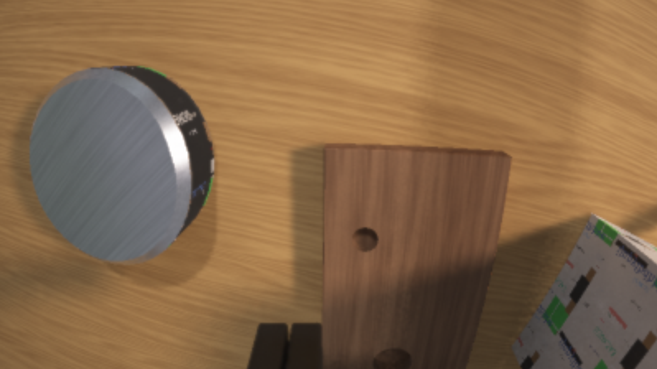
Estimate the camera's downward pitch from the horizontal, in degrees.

73

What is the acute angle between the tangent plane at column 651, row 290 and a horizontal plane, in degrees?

90

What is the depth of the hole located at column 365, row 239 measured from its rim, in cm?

0.7

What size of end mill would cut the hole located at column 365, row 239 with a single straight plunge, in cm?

1.1

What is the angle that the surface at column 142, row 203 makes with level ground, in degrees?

0

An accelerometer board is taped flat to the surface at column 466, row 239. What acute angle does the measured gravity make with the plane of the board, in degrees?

90

